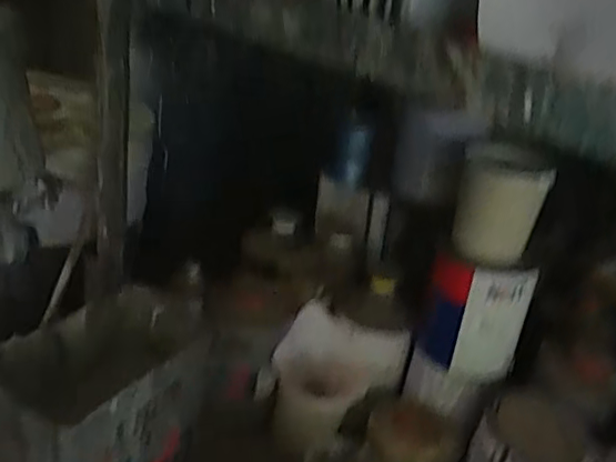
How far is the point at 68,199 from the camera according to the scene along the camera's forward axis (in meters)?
0.578

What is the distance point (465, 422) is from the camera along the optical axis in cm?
68.8

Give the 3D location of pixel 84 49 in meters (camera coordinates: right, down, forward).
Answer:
(-0.232, -0.188, 0.675)

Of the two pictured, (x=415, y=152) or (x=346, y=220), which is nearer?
(x=415, y=152)

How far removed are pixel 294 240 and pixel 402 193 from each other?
0.497ft

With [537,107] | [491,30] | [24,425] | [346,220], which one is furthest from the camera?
[346,220]

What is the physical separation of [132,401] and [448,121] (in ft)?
1.377

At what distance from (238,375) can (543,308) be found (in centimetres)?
36.9

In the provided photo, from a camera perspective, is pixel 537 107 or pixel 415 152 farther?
pixel 415 152

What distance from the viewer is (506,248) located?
25.29 inches

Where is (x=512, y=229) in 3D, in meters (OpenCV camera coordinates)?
(0.199, -0.002, 0.635)

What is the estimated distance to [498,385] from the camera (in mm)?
691

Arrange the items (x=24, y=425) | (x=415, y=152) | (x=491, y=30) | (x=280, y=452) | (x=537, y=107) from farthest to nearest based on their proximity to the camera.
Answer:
(x=415, y=152) > (x=280, y=452) > (x=24, y=425) > (x=491, y=30) > (x=537, y=107)

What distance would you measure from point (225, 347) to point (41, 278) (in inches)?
8.25

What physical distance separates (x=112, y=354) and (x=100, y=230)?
12.2cm

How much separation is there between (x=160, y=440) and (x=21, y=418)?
139 millimetres

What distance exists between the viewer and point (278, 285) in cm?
75.7

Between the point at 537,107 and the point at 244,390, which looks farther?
the point at 244,390

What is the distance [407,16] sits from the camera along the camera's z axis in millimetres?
459

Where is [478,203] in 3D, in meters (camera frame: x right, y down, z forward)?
(0.173, -0.027, 0.657)

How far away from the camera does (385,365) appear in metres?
0.717

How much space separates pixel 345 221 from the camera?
0.849 metres

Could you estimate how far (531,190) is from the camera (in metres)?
0.616
